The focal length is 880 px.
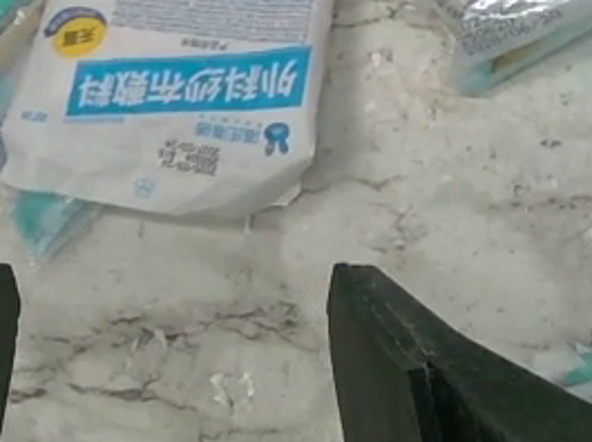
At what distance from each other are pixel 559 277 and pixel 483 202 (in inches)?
1.09

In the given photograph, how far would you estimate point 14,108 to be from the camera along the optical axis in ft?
0.849

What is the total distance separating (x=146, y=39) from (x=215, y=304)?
0.275 feet

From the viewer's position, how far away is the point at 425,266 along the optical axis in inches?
9.86

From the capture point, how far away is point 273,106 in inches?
9.50

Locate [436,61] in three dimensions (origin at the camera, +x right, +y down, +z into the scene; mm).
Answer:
(39, -45, 250)

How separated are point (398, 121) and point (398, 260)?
39mm

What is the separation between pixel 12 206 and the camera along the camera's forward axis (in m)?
0.297

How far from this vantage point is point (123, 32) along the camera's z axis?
0.254 metres

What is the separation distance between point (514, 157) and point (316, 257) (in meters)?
0.063

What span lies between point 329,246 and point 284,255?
0.014 meters

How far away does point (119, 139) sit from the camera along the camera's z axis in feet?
0.821

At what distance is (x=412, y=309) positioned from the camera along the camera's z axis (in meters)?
0.122

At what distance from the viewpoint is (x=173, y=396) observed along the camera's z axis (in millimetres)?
278

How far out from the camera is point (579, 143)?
236mm

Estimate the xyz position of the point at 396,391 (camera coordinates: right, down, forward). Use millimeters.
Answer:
(11, 19, 103)

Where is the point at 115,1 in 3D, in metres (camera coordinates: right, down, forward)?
(-0.054, -0.066, 0.256)
